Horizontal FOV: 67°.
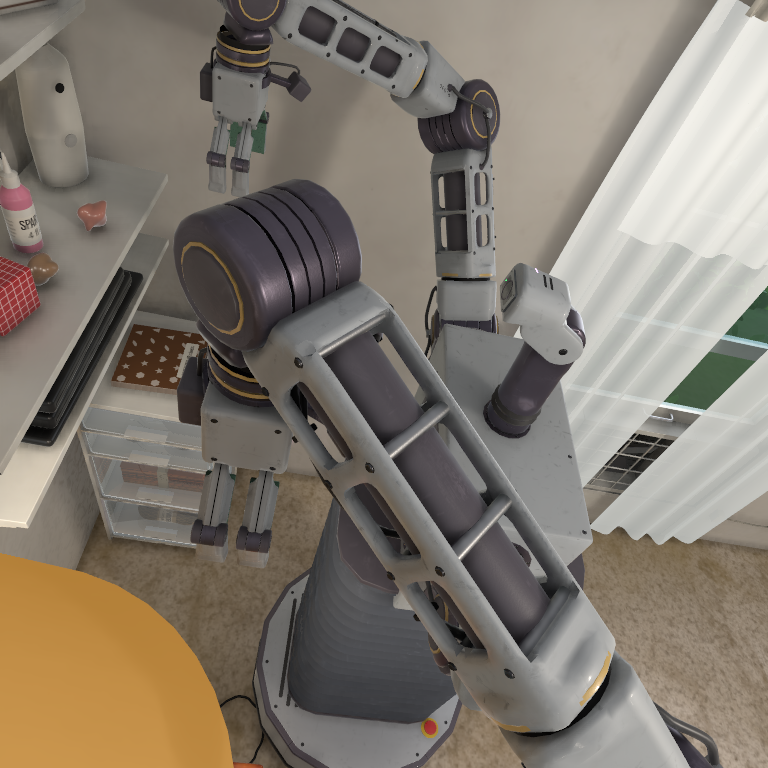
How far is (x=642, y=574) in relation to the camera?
2.293 metres

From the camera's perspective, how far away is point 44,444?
0.891 metres

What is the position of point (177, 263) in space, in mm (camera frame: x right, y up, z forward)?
(-106, 62, 299)

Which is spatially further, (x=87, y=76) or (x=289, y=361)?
(x=87, y=76)

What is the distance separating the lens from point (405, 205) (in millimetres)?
1352

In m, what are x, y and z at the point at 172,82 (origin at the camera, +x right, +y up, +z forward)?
(-0.424, 0.604, 1.171)

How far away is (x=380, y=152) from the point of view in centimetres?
125.9

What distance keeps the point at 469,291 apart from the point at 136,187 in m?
0.678

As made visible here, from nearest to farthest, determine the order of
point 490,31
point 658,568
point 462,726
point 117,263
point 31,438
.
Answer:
point 31,438 → point 117,263 → point 490,31 → point 462,726 → point 658,568

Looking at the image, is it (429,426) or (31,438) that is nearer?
(429,426)

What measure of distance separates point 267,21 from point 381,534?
2.024 ft

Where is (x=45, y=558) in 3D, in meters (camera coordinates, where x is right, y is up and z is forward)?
(-0.915, -0.472, 1.578)

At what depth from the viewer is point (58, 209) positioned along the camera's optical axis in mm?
1038

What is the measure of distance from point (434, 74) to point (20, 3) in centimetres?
59.9

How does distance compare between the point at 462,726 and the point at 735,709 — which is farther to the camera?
the point at 735,709

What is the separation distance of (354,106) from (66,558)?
4.938ft

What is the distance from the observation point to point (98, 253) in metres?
0.990

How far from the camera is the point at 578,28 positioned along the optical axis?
41.88 inches

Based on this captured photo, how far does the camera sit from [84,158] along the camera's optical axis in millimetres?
1081

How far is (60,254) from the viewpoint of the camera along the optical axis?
3.178 ft

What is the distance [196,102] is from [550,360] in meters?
0.955

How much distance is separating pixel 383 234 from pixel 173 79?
546mm

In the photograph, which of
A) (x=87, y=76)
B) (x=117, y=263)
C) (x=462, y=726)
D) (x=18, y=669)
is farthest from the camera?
(x=462, y=726)
